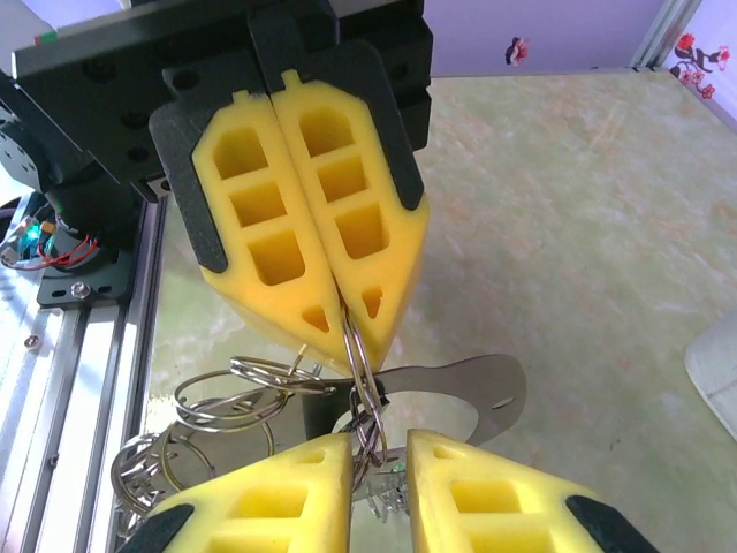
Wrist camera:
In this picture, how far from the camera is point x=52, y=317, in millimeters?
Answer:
357 mm
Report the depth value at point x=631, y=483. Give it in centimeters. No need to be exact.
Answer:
31 cm
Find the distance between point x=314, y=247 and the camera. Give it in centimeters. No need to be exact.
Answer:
10 cm
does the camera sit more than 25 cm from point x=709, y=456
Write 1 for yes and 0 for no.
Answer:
1
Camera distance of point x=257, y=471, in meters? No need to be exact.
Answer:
0.07 m
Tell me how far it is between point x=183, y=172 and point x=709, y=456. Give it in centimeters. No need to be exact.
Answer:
40 cm
